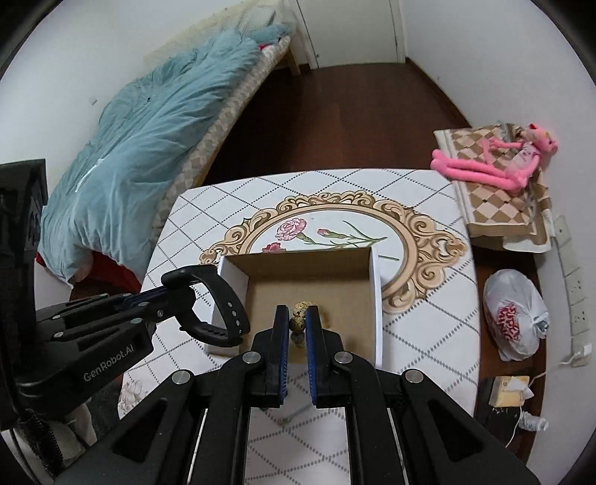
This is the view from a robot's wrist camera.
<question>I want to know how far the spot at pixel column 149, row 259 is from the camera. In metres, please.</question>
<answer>Roughly 0.421 metres.</answer>
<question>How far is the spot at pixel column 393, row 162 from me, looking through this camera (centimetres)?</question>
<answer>Roughly 93.1 centimetres.</answer>
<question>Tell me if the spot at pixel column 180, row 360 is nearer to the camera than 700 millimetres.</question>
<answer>Yes.</answer>
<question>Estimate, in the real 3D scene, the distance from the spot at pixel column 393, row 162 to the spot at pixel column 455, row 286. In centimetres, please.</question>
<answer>Roughly 86.5 centimetres.</answer>
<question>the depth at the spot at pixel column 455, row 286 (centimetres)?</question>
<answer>Roughly 24.2 centimetres.</answer>
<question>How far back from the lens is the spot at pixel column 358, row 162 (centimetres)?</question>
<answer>Roughly 97.7 centimetres.</answer>
